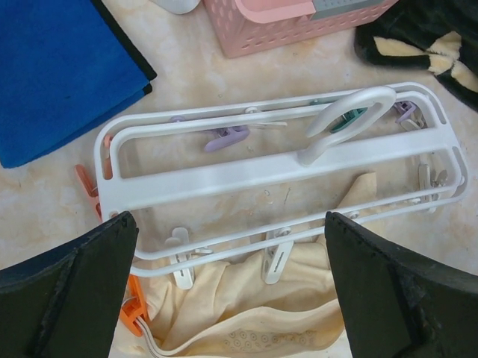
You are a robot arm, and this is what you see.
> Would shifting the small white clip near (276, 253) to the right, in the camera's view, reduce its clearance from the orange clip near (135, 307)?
no
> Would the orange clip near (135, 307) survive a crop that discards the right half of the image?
yes
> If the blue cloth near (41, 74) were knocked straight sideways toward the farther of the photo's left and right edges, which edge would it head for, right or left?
right
